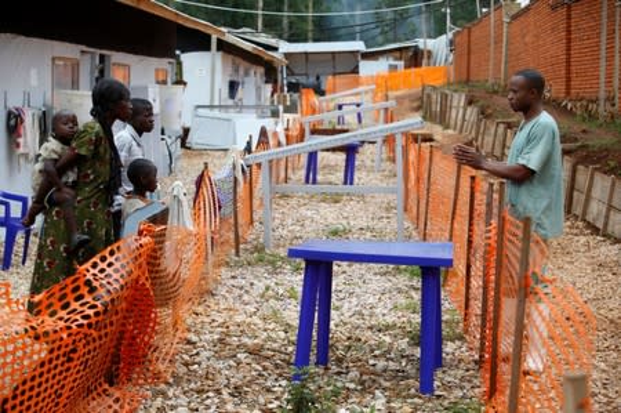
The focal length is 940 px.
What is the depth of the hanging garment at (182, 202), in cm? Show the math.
Edge pixels: (181, 181), (179, 227)
Actual size ≈ 30.7 cm
Apparent size = sqrt((181 - 179)^2 + (227 - 181)^2) = 46 px
Depth = focal length * actual size / apparent size = 940 * 30.7 / 46 = 627.3 cm
